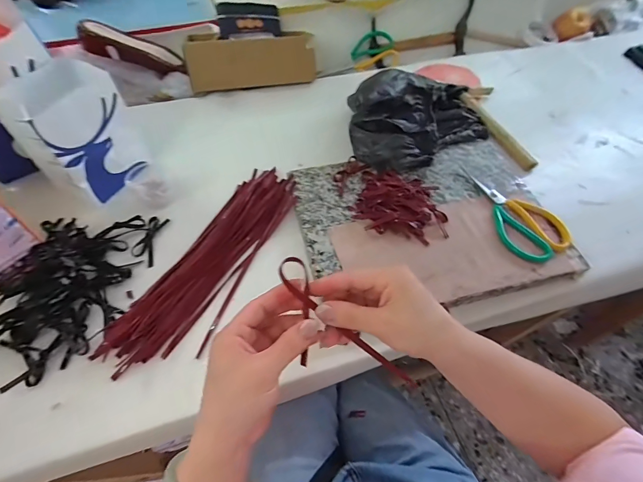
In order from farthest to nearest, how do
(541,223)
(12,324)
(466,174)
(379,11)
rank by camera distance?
(379,11)
(466,174)
(541,223)
(12,324)

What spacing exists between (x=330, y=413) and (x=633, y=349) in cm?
133.2

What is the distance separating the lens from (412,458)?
0.431 m

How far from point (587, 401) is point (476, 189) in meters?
0.325

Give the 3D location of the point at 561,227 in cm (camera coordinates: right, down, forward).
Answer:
(35.8, -2.0, 50.4)

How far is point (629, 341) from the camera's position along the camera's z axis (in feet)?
3.995

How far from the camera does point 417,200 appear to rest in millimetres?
488

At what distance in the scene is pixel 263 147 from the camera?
682mm

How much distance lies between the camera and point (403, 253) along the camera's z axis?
48.0 centimetres

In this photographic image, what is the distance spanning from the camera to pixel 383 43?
825 mm

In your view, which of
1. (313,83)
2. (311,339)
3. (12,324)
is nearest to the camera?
(311,339)

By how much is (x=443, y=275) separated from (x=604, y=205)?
606 mm

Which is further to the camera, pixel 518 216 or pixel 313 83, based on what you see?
pixel 313 83

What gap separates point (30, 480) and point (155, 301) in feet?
0.856

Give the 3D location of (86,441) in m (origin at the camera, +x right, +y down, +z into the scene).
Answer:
(-0.280, 0.240, 0.404)

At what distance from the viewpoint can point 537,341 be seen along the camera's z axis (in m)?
1.171

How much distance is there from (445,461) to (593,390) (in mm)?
1037

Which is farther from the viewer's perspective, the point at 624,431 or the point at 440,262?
the point at 440,262

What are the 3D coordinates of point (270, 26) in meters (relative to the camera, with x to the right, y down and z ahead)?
(-0.114, -0.477, 0.751)

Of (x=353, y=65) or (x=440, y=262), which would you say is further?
(x=353, y=65)

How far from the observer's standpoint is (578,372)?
113.9cm

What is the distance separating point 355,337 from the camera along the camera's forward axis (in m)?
0.307

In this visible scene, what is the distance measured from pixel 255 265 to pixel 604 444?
0.424m
